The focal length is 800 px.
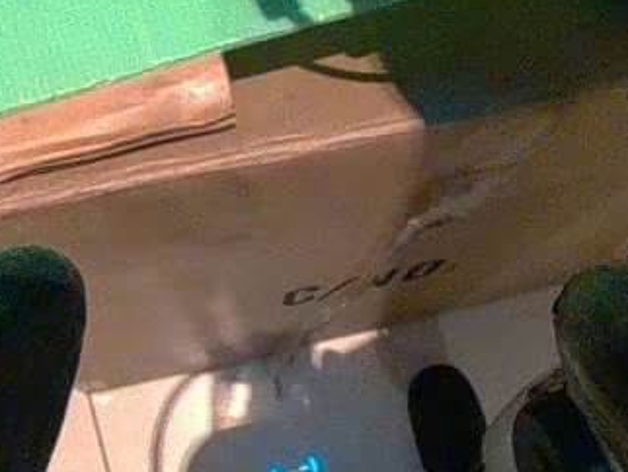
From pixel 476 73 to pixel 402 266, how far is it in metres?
0.218

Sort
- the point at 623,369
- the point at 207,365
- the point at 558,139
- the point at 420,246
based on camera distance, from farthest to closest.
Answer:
the point at 207,365
the point at 420,246
the point at 558,139
the point at 623,369

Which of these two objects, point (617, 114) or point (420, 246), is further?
point (420, 246)

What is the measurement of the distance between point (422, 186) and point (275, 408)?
1.376 ft

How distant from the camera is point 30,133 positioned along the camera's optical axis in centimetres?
25.3

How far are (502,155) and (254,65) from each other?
109 millimetres

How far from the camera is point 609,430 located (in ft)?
0.317

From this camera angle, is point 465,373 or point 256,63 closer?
point 256,63

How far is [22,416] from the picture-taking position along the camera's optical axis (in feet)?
0.265

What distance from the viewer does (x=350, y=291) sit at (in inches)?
20.50

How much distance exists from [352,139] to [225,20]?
0.195 feet

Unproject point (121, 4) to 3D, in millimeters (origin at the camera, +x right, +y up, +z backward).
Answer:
(-66, 79, -266)

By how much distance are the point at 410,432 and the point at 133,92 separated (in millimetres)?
520

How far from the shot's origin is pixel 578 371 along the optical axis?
0.337 ft

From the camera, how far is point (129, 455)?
0.686 meters

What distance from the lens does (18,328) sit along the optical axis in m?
0.079

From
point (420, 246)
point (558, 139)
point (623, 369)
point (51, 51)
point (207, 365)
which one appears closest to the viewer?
point (623, 369)

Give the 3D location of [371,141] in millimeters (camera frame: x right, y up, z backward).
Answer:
(19, 33, -276)

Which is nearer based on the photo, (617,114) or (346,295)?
(617,114)

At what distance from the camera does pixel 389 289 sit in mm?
547

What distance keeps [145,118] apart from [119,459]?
498 millimetres

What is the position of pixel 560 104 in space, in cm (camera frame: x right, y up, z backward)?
(8.8, 4.7, -28.6)

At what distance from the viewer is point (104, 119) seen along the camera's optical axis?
0.844ft
